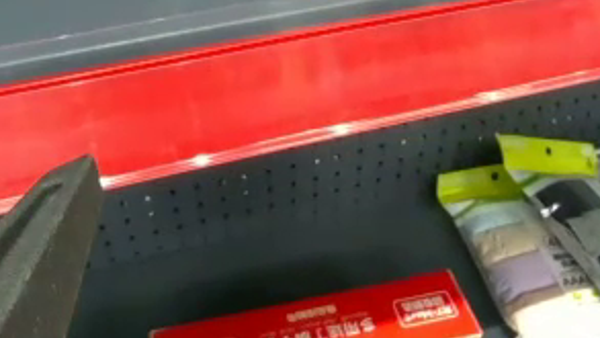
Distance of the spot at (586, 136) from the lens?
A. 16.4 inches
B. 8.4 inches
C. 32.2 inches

C

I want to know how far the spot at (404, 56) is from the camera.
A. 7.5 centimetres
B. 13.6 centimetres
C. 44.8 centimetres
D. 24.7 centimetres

D

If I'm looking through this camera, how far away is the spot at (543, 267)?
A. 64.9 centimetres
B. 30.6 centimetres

A

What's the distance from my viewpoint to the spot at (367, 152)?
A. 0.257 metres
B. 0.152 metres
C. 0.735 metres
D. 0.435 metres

C

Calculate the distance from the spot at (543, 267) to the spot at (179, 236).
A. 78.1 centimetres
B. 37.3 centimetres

B

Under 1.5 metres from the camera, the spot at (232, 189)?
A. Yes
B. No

A

